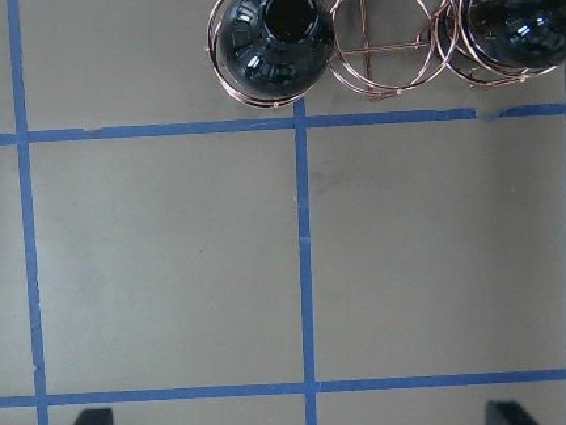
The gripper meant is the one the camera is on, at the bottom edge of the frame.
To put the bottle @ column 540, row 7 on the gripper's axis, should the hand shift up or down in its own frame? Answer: up
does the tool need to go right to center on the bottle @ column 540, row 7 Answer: yep
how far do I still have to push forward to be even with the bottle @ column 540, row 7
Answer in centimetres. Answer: 20.2 centimetres
